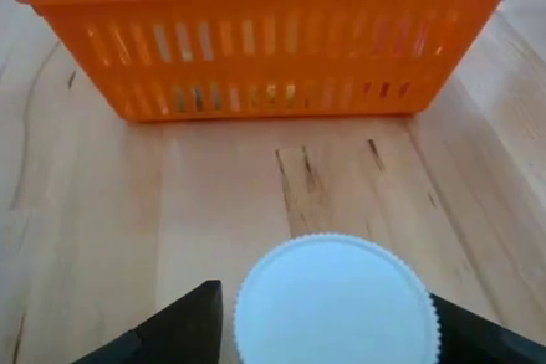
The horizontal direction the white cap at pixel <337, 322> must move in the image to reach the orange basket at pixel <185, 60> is left.
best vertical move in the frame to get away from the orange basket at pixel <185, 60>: down
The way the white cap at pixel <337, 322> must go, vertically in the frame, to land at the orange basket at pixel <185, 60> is up.
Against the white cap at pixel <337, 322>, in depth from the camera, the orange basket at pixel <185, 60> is farther.
